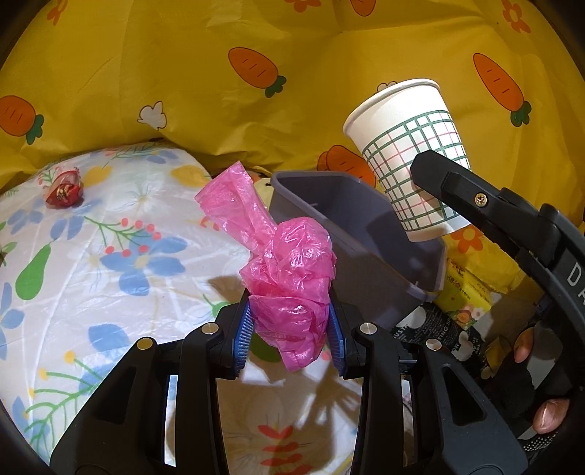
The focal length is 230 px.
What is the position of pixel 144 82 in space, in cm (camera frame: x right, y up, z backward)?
(-23.8, 24.8, -24.3)

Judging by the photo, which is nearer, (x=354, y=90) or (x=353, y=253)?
(x=353, y=253)

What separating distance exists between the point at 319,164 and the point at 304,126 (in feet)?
0.39

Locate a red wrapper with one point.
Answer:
[64,190]

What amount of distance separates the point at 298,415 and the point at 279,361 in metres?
0.05

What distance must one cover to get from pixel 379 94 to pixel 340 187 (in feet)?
1.06

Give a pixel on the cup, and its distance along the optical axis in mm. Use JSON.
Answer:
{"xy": [409, 146], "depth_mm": 90}

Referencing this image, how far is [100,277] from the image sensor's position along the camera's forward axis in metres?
0.17

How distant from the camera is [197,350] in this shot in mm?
62

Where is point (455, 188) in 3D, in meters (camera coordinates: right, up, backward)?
(0.065, 0.017, -0.069)

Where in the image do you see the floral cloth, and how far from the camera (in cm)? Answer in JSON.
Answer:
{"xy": [109, 274], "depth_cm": 17.8}

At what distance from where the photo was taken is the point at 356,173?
1.706ft

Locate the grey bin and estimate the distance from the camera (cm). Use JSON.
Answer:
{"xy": [365, 249], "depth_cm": 19.0}

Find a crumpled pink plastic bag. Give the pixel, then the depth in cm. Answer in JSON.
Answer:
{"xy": [289, 266], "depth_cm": 9.1}

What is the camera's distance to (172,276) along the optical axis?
207 millimetres

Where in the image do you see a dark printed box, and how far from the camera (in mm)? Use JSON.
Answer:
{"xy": [431, 325], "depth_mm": 369}

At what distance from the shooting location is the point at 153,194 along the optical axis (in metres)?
0.28

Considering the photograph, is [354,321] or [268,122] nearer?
[354,321]

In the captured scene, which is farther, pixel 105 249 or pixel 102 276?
pixel 105 249

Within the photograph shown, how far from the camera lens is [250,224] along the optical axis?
11.9 centimetres

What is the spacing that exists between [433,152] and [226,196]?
113 millimetres

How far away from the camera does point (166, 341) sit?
0.16 metres

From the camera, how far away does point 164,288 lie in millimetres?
193
